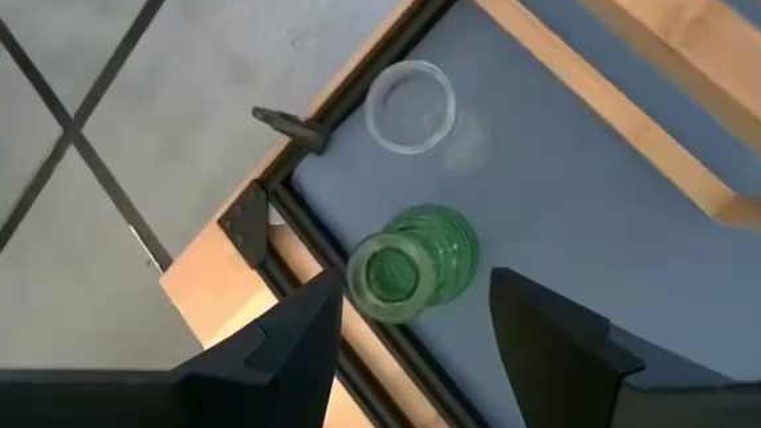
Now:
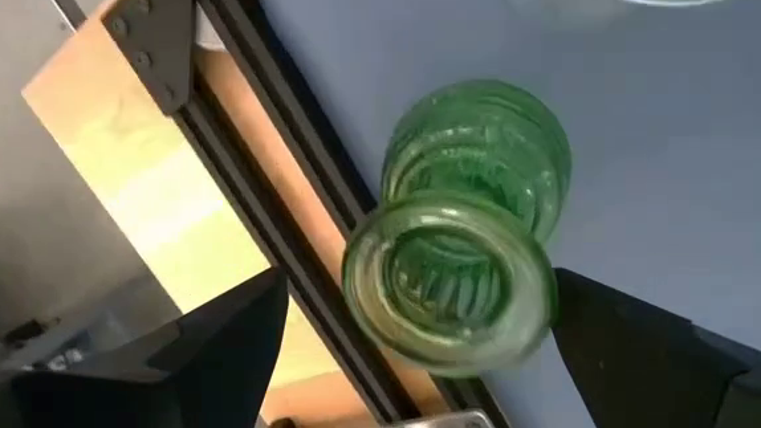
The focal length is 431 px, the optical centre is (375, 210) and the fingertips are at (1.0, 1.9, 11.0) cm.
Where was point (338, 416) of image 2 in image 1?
out of view
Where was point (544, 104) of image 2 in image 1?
[460, 213]
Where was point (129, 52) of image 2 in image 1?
[232, 237]
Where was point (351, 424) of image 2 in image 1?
out of view
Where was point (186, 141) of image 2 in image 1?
[263, 282]
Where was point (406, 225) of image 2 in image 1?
[372, 253]
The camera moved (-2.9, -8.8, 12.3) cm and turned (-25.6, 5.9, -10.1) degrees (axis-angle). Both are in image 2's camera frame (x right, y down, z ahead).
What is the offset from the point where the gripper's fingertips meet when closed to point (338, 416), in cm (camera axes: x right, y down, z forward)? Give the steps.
In image 1: out of view, so can't triangulate
Depth by eye ≈ 29.7 cm
Right of the camera ≈ -2.5 cm
Down from the camera ≈ 14.4 cm
Offset = (right, down, depth) − fingertips = (-2.5, 14.4, 29.7) − (1.0, 1.9, 11.0) = (-3.5, 12.5, 18.7) cm
Would closing now pinch that exact spot? no
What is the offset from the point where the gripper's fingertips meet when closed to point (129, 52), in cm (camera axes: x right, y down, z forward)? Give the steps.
In image 1: (232, 237)
Lens distortion: small
With the camera's turn undone = (232, 237) rotated by (25.6, -5.9, 10.1) degrees = (180, -2)
Parallax in y = -2 − 52 = -54 px
Pixels from centre = -2 − 210 = -212 px
Depth = (focal length × move down − pixels from centre × move ahead) ÷ parallax = (431 × (-8.8) − (-212) × 12.3) ÷ (-54) = (-3792.8 − (-2607.6)) ÷ (-54) = -1185.2 ÷ (-54) = 21.9 cm
Right of the camera ≈ -12.7 cm
Down from the camera ≈ -8.1 cm
Offset = (right, down, depth) − fingertips = (-12.7, -8.1, 21.9) − (1.0, 1.9, 11.0) = (-13.7, -10.0, 10.9) cm
Would closing now pinch that exact spot? no
